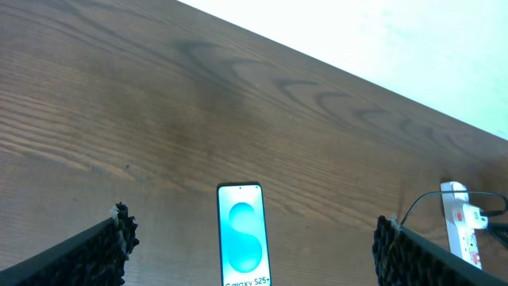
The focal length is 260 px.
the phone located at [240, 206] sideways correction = left by 2.4 centimeters
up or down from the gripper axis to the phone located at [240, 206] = down
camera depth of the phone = 40.6 centimeters
